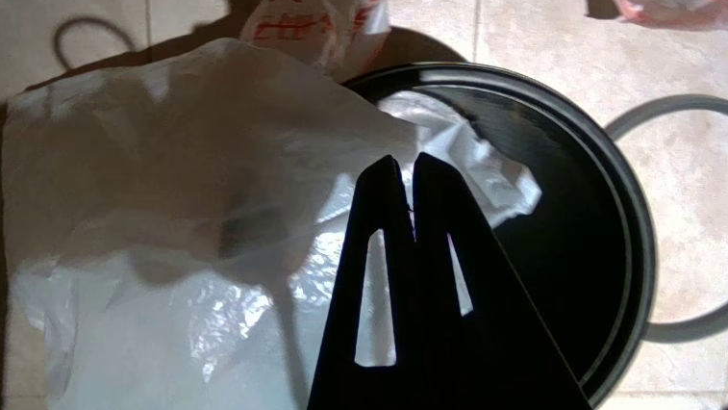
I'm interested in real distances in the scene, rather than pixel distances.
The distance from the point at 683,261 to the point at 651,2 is 0.286 m.
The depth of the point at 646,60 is 0.590 m.
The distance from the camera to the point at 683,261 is 0.639 m.
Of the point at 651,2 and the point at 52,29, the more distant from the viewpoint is the point at 52,29.
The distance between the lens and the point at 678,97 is 0.598 m.
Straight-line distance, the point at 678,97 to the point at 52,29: 0.583 m.
